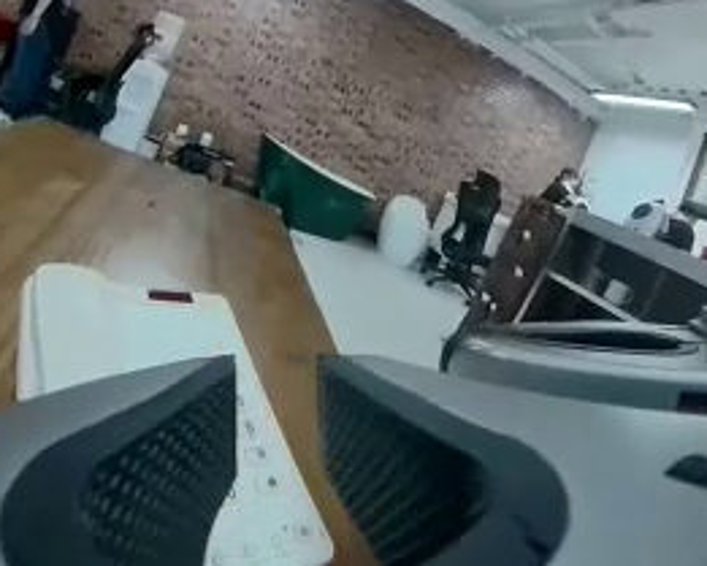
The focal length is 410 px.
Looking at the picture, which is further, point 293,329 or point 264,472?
point 293,329

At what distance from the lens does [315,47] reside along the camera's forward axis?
10.759ft

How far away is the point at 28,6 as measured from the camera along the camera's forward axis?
5.886ft

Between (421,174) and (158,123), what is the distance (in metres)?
2.70

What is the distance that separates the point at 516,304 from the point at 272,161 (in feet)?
7.21

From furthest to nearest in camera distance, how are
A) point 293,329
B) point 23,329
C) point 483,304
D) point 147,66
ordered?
point 147,66
point 483,304
point 293,329
point 23,329

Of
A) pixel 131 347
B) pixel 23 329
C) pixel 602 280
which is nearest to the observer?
pixel 23 329

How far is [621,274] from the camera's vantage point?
5.410 ft

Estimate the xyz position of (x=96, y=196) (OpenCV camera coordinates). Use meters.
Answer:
(-0.397, -0.114, 0.549)

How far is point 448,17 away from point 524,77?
118.0 centimetres

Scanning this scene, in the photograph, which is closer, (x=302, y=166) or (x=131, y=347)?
(x=131, y=347)

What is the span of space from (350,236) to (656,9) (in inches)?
126.42

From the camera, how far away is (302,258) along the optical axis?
9.947 feet

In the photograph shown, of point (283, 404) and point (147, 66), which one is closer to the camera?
point (283, 404)

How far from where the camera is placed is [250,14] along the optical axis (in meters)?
2.97

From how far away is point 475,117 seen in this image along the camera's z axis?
4.10 meters

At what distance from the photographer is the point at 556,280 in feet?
6.04

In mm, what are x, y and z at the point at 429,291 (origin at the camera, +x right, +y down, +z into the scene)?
(663, 82, 3718)

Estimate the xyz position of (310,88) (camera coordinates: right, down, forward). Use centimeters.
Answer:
(-37.4, -178.1, 344.8)

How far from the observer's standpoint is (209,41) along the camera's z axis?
117.25 inches

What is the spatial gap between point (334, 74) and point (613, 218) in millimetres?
3570

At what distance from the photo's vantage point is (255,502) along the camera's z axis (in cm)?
23.5

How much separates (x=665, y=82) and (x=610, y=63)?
2.076 ft
